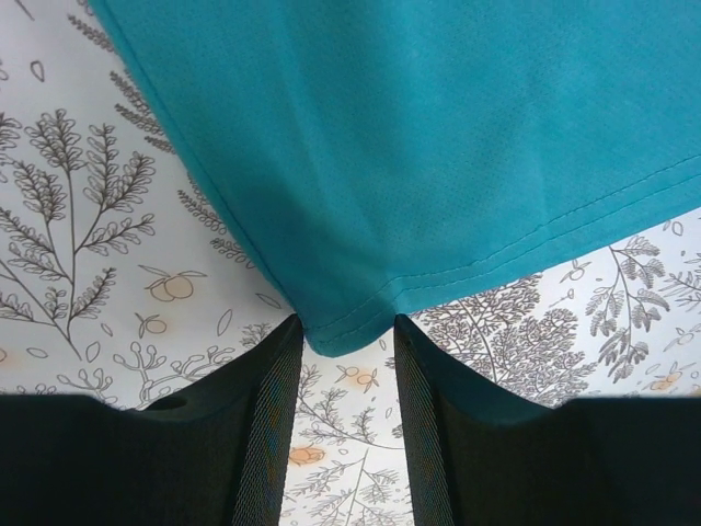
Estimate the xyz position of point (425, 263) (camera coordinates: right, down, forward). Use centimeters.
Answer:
(2.6, -0.1, 14.8)

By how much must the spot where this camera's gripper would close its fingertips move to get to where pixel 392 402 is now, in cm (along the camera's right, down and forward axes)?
(2.1, 4.5, 5.6)

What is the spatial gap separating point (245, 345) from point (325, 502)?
0.517 ft

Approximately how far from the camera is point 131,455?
41 mm

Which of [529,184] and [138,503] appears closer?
[138,503]

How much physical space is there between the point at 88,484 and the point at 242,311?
11.7cm

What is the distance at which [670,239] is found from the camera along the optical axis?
164mm

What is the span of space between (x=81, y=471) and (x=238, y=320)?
12.1 centimetres

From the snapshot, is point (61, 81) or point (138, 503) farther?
point (61, 81)

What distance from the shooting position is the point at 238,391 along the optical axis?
8.0cm

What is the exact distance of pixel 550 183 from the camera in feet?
0.444

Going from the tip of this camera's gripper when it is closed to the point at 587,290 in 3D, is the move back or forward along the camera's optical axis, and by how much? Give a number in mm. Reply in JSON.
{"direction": "forward", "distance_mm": 27}

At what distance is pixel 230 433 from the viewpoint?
0.061 metres

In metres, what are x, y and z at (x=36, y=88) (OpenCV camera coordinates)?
(-0.071, -0.041, 0.096)

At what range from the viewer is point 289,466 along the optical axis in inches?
9.01

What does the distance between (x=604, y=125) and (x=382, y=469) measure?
21.1 cm

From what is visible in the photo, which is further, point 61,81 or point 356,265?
point 356,265

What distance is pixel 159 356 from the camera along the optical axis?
15.8 cm

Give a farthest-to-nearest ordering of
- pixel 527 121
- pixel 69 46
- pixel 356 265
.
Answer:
pixel 356 265, pixel 527 121, pixel 69 46

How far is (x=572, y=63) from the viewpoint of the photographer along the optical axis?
11.1cm

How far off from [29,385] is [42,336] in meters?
0.028

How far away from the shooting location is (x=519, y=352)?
196 millimetres

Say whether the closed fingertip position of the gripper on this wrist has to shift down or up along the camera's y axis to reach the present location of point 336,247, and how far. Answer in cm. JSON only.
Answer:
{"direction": "up", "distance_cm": 2.6}

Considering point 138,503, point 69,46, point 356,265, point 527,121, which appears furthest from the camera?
point 356,265

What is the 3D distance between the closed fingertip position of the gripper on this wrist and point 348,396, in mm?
61

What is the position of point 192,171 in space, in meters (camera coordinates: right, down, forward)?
(-0.042, -0.026, 0.114)
